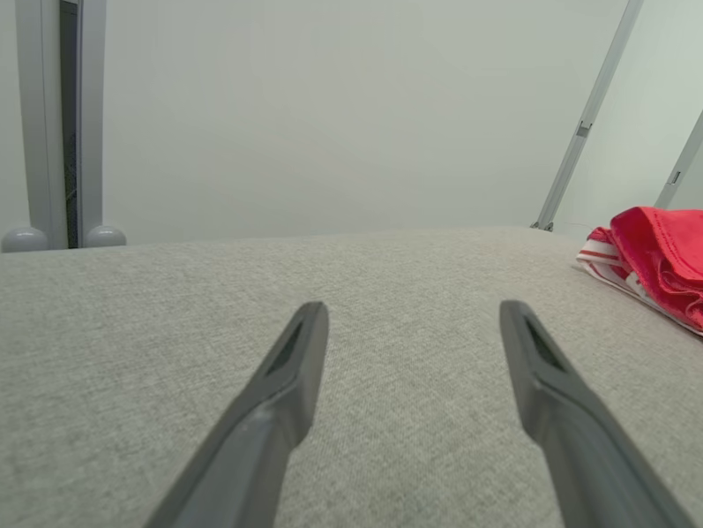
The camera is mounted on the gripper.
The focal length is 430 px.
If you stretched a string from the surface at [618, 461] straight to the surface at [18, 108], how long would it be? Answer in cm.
54.6 cm
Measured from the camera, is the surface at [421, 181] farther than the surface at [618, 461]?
yes
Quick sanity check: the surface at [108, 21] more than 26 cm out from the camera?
yes
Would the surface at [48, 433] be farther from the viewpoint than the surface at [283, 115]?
no
